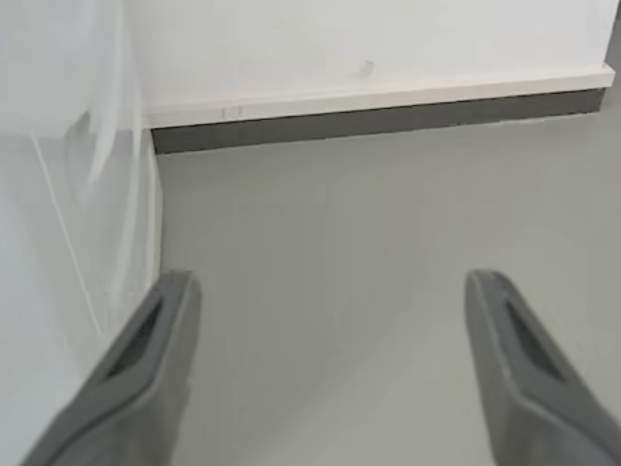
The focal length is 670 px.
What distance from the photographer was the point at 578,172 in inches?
36.81

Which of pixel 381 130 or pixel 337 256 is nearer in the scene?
pixel 337 256

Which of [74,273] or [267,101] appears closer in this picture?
[74,273]

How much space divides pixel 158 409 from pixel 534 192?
2.891 ft

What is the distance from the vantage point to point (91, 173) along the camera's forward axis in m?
0.508

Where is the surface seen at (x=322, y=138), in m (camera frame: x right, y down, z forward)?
(0.018, -0.146, 1.029)

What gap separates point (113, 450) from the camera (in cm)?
8.0

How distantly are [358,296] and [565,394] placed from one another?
688 millimetres

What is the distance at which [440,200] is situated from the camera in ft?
2.951

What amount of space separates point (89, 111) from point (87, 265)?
13.9 centimetres

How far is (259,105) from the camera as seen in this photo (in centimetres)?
97.7

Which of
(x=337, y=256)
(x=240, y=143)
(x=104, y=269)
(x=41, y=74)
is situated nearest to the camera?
(x=41, y=74)

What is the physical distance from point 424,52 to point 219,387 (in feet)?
1.849

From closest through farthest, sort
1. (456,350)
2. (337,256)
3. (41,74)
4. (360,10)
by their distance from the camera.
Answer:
(41,74) < (456,350) < (337,256) < (360,10)

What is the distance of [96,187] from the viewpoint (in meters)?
0.512

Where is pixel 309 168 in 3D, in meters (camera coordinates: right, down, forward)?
(-0.001, -0.095, 0.973)

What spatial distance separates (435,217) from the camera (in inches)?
34.32

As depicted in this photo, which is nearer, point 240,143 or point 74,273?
point 74,273

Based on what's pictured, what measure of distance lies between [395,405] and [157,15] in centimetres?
58.5

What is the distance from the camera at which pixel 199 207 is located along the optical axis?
0.918 metres

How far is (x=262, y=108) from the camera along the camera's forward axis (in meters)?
0.979

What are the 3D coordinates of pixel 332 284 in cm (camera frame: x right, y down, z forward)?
(2.7, 5.8, 78.7)

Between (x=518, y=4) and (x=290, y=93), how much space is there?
0.342 metres
